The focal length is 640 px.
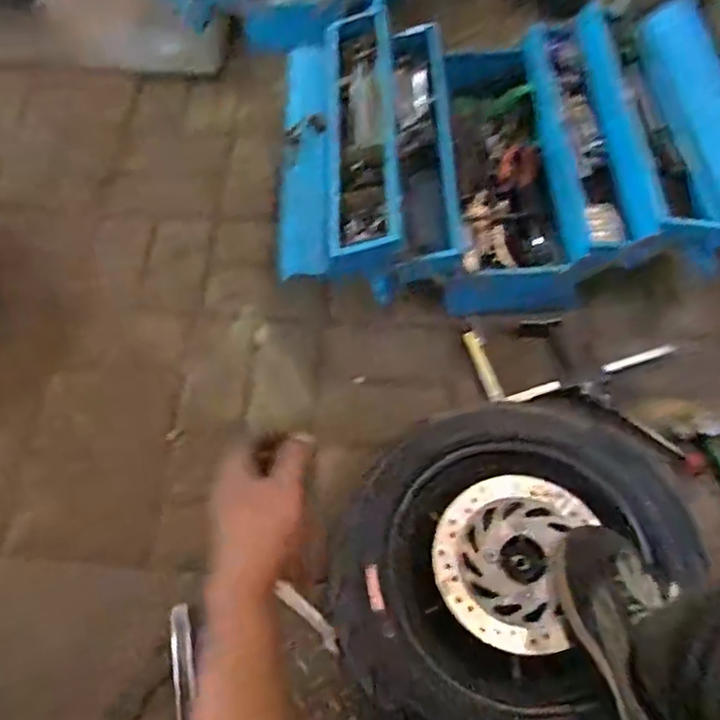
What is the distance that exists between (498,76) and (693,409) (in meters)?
0.656

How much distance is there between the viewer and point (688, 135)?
3.224 ft

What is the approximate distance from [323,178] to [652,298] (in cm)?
57.8

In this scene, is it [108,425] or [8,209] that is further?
[8,209]

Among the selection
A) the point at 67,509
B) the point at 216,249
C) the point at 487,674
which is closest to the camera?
the point at 487,674

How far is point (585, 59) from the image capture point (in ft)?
3.579

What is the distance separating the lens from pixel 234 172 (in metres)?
1.166

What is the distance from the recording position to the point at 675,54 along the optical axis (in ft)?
3.398

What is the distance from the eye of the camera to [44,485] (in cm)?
92.8

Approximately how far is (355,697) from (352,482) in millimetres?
266

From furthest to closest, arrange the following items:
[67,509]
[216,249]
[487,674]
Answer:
[216,249] → [67,509] → [487,674]

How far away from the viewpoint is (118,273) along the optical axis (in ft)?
3.422

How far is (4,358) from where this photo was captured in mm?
946

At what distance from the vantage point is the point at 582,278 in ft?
3.079

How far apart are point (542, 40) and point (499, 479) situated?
806 millimetres

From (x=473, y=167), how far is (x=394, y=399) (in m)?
0.442

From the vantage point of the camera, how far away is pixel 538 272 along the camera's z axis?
3.140 ft

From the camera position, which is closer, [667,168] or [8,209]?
[667,168]

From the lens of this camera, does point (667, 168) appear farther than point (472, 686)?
Yes

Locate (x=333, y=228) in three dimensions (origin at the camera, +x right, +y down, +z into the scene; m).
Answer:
(-0.039, -0.190, 0.949)

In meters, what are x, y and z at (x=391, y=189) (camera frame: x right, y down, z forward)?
(0.045, -0.241, 0.929)

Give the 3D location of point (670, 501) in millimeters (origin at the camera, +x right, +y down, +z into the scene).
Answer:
(373, 172, 762)

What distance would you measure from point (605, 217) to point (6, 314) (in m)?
0.915
